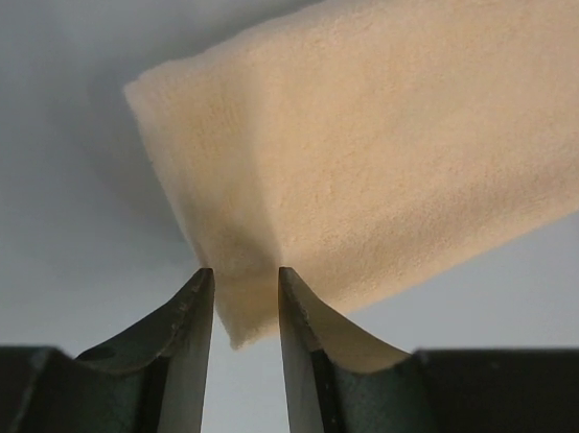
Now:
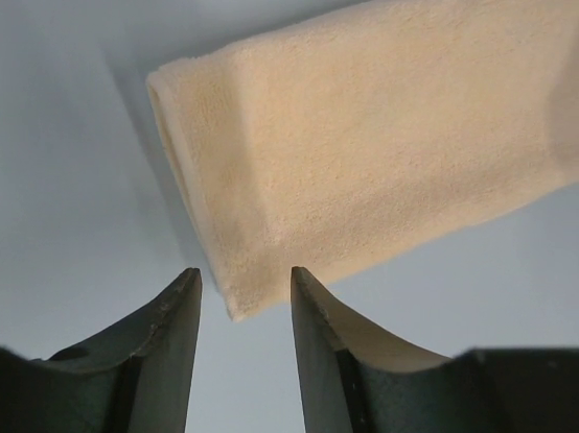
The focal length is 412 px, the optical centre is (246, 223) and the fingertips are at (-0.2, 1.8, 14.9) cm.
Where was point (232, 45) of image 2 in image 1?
[233, 42]
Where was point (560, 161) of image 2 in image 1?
out of view
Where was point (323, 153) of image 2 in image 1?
[346, 165]
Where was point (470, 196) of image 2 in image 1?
[519, 205]
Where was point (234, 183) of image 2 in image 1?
[235, 204]
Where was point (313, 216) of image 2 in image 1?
[328, 235]
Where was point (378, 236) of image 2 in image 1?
[407, 255]
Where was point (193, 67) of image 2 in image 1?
[182, 75]
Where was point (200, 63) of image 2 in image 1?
[190, 69]
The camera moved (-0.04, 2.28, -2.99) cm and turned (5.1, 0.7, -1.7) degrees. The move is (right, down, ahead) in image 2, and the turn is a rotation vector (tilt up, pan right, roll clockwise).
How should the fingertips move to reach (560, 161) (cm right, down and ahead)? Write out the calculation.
Match in image 1: out of view, so can't triangulate
Estimated depth ≈ 21.1 cm
Right of the camera ≈ 16.3 cm
Down from the camera ≈ -3.2 cm
Offset = (right, down, depth) − fingertips = (16.3, -3.2, 21.1) − (-0.2, 1.8, 14.9) = (16.5, -5.0, 6.2) cm
Between the fingers? no
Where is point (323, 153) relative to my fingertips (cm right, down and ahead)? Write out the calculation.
Match in image 1: (346, 165)
Lens distortion: small
Corrected for the turn = (346, 165) rotated by (-5.1, -0.7, 1.7) degrees = (341, 205)
Disparity in y = 205 − 153 = 52 px
Pixels from centre = 205 − 223 = -18 px
Depth = (focal length × move down − pixels from centre × move ahead) / disparity = (412 × 2.28 − (-18) × (-2.99)) / 52 = (939.36 − 53.82) / 52 = 885.54 / 52 = 17.0 cm
Right of the camera = (x − centre x) × depth / focal length = (323 − 246) × 17.0 / 412 = 3.2 cm
Down from the camera = (y − centre y) × depth / focal length = (153 − 223) × 17.0 / 412 = -2.9 cm
Offset = (right, down, depth) − fingertips = (3.2, -2.9, 17.0) − (-0.2, 1.8, 14.9) = (3.4, -4.7, 2.1) cm
Between the fingers? no
